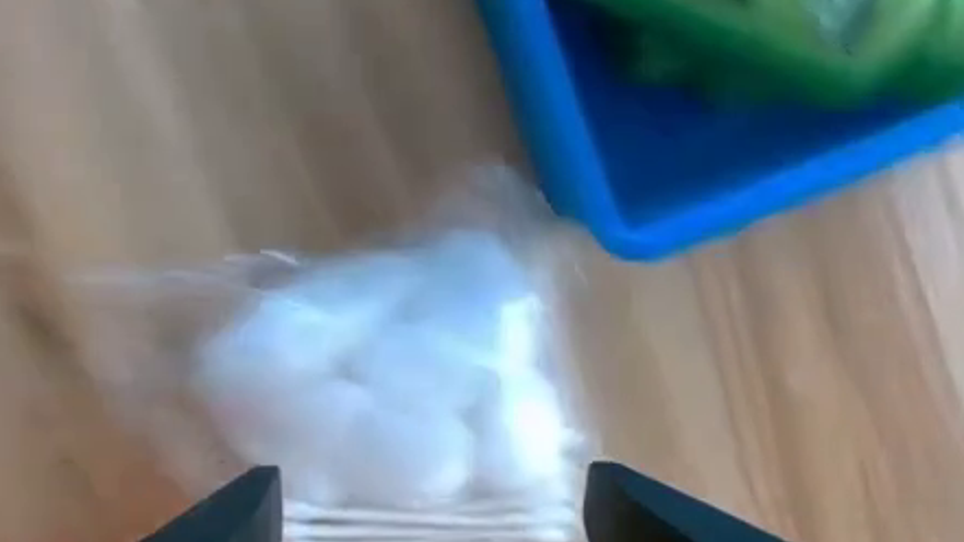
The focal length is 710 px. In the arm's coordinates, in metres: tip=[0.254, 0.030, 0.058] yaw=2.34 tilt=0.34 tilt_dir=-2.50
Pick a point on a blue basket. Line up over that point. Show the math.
Blue basket: at (663, 169)
Where the gripper would land: (420, 450)
Offset right in the picture ~ 0.060 m
Offset up in the picture ~ 0.065 m
Picture right, in the arm's axes = (cos(yaw), sin(yaw)) = (cos(2.34), sin(2.34)) = (-0.696, 0.718)
Picture up, in the arm's axes = (-sin(yaw), cos(yaw)) = (-0.718, -0.696)
Move = offset right * picture right + offset up * picture up = 0.060 * (-0.696, 0.718) + 0.065 * (-0.718, -0.696) = (-0.088, -0.002) m
New position = tip + move = (0.254, 0.030) + (-0.088, -0.002) = (0.166, 0.028) m
Length of the move = sqrt((-0.088)**2 + (-0.002)**2) = 0.088 m
Lined up before the move (within 0.02 m)? 0.088 >= 0.02, so no
